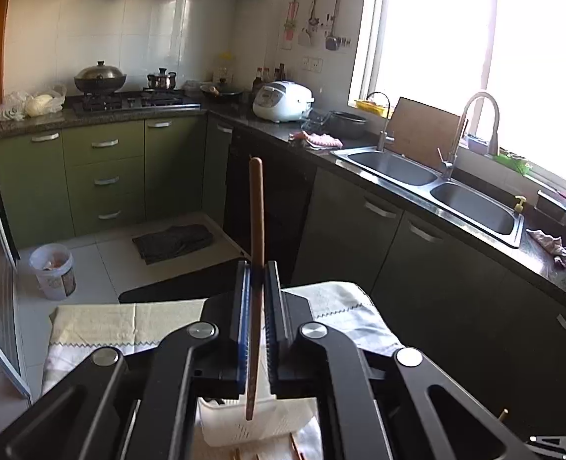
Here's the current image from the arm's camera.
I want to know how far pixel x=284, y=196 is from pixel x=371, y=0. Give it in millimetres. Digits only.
1251
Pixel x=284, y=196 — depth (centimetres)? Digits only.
136.1
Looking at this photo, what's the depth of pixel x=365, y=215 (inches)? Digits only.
41.9
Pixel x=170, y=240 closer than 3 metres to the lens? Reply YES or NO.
YES
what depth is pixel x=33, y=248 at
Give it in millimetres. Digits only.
1338
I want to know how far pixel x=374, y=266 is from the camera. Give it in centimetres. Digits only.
109.0
